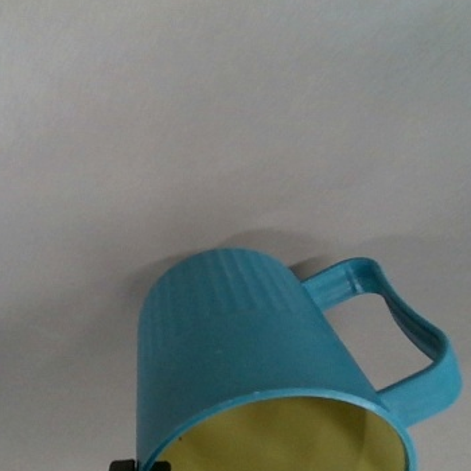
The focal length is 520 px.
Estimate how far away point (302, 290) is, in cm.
20.4
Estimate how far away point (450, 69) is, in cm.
20.9
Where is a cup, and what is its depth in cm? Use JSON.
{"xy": [280, 442], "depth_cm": 20.7}
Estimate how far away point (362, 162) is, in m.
0.225
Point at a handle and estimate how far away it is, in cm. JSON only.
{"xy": [427, 392], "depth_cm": 16.6}
